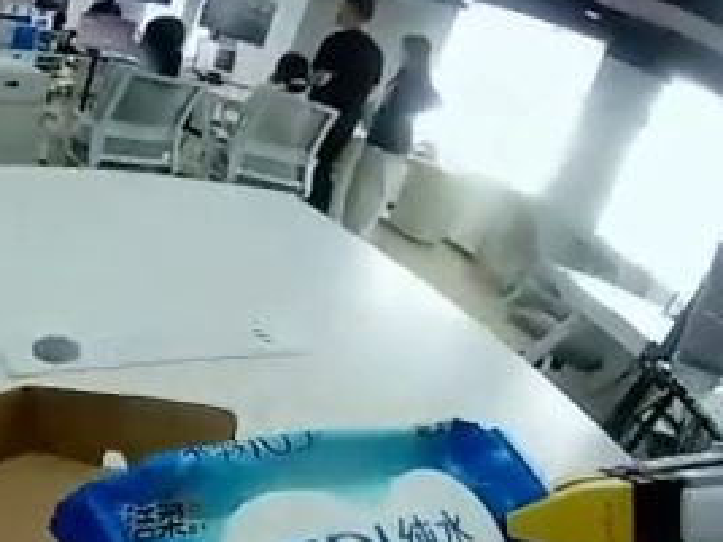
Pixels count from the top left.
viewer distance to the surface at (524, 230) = 14.3 ft
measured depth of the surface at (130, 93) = 7.6 ft
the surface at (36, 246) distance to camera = 1.9 ft
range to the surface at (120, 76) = 7.4 ft
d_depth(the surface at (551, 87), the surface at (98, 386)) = 13.2 ft
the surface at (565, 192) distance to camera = 14.2 ft
